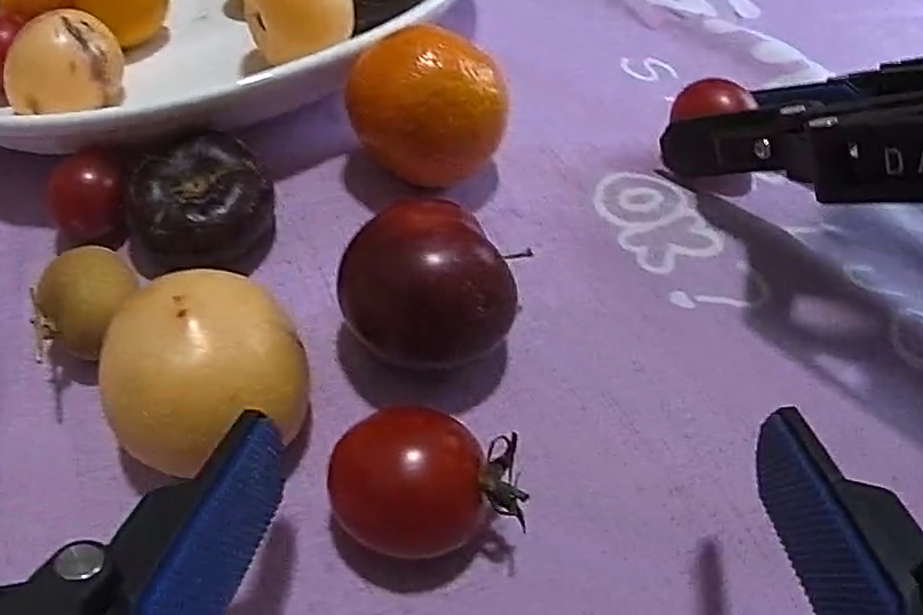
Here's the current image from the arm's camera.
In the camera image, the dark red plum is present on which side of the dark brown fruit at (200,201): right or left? right
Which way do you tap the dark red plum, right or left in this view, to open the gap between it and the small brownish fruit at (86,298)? right
